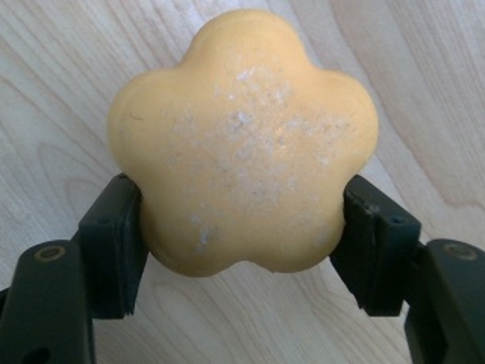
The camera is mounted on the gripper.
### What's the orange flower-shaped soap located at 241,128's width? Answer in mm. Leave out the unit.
58

